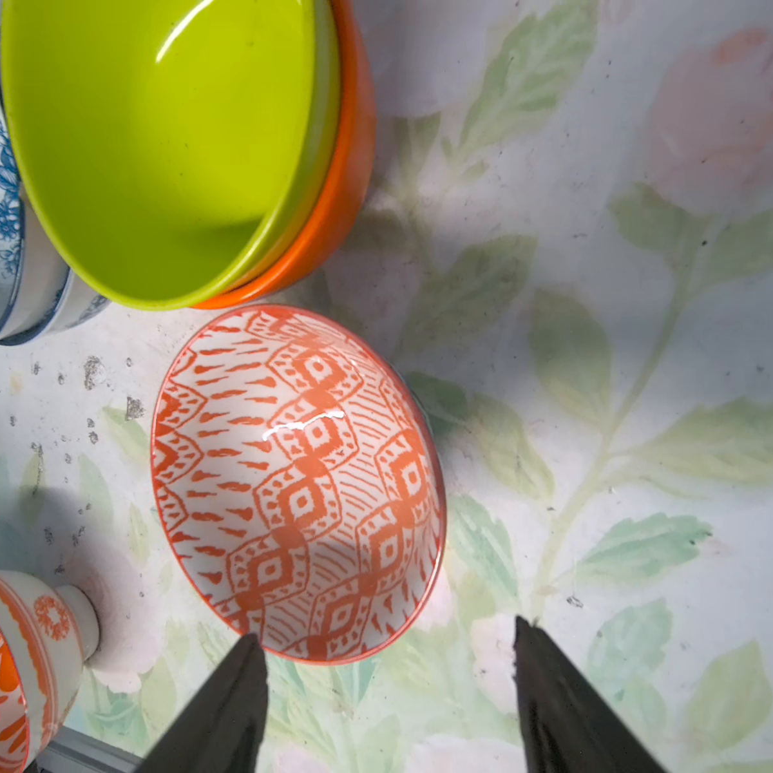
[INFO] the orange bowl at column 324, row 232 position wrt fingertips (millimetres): left 17; up 72; forward 73
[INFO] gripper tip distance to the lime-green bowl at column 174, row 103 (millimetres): 173
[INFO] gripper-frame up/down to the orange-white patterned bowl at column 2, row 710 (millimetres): down 207
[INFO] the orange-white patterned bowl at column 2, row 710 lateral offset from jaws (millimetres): left 248
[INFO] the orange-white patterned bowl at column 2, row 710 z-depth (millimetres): 283
